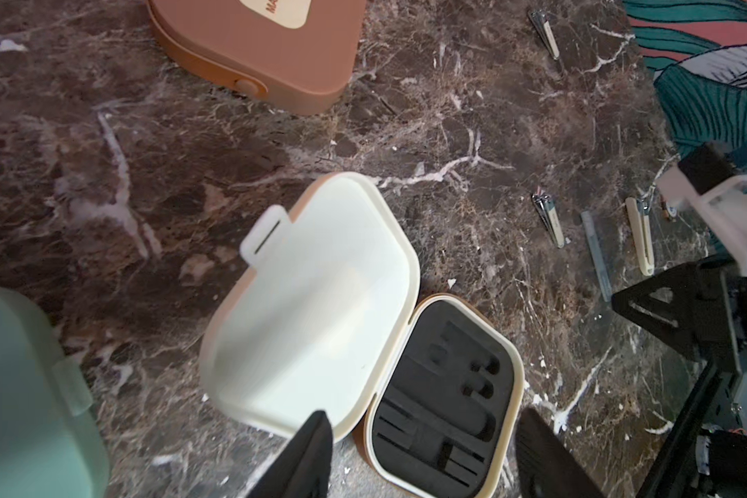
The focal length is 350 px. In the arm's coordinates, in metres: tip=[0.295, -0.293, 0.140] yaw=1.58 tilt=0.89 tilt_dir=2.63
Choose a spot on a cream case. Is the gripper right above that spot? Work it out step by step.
Cream case: pixel (310, 306)
Where the gripper would land: (323, 386)
Gap right in the picture ≈ -0.014 m
Gap up in the picture ≈ 0.035 m
Picture right, in the arm's axes = (cos(yaw), sin(yaw)) = (cos(1.58), sin(1.58)) = (-0.009, 1.000)
Picture up, in the arm's axes = (-sin(yaw), cos(yaw)) = (-1.000, -0.009)
Move = gap right × picture right + gap up × picture up = -0.014 × (-0.009, 1.000) + 0.035 × (-1.000, -0.009) = (-0.035, -0.014) m
Goal = tip + move = (0.295, -0.293) + (-0.035, -0.014) = (0.260, -0.307) m
Length of the move = √((-0.035)² + (-0.014)²) = 0.038 m
Lined up (within 0.02 m)? 0.038 ≥ 0.02, so no
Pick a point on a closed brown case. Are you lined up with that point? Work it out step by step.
Closed brown case: pixel (256, 12)
Where the gripper would land: (323, 386)
Gap right in the picture ≈ -0.050 m
Gap up in the picture ≈ 0.184 m
Picture right, in the arm's axes = (cos(yaw), sin(yaw)) = (cos(1.58), sin(1.58)) = (-0.009, 1.000)
Picture up, in the arm's axes = (-sin(yaw), cos(yaw)) = (-1.000, -0.009)
Move = gap right × picture right + gap up × picture up = -0.050 × (-0.009, 1.000) + 0.184 × (-1.000, -0.009) = (-0.184, -0.052) m
Goal = tip + move = (0.295, -0.293) + (-0.184, -0.052) = (0.111, -0.345) m
Length of the move = √((-0.184)² + (-0.052)²) = 0.191 m
Lined up (within 0.02 m)? 0.191 ≥ 0.02, so no
